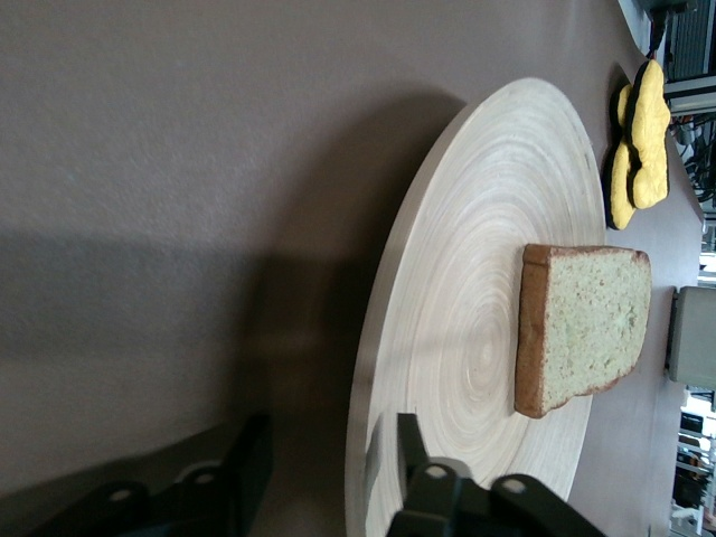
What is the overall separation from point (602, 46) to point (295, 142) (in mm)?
435

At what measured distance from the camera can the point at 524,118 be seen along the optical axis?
0.21m

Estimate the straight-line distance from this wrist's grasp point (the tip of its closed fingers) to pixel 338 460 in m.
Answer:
0.03

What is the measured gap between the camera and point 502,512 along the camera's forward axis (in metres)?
0.10

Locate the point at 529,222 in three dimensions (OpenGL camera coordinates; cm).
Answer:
(10.8, 3.3, -27.8)

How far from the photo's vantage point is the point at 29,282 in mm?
99

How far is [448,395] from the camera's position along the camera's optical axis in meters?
0.23

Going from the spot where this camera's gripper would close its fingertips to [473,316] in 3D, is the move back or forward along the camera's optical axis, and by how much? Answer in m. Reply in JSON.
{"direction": "forward", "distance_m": 0.080}

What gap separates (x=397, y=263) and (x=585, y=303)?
22.6cm

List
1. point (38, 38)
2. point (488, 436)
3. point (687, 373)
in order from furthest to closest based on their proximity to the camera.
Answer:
1. point (687, 373)
2. point (488, 436)
3. point (38, 38)

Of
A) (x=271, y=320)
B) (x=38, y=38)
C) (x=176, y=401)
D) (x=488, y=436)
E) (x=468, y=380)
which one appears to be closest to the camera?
(x=38, y=38)

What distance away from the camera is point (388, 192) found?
19.7cm

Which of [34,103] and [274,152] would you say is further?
[274,152]

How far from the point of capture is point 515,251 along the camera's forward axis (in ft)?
0.90

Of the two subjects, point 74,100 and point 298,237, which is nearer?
point 74,100

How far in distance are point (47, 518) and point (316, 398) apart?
0.09m

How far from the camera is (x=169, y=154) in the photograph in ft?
0.40

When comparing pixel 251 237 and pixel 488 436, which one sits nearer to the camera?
pixel 251 237

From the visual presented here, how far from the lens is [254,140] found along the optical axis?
0.464 ft

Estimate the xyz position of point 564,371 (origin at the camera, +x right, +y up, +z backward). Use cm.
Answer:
(14.0, -6.8, -29.8)

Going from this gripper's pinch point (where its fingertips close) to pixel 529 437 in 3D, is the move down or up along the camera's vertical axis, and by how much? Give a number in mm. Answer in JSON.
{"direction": "down", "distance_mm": 57}

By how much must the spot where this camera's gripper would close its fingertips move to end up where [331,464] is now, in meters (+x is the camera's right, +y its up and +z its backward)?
(-0.002, -0.018, -0.018)

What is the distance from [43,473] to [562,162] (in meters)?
0.29

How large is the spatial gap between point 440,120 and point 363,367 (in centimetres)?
14.9

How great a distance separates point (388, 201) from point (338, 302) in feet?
0.17

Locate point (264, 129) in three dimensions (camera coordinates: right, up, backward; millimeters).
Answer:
(-32, 48, -144)

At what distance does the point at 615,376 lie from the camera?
33.7 cm
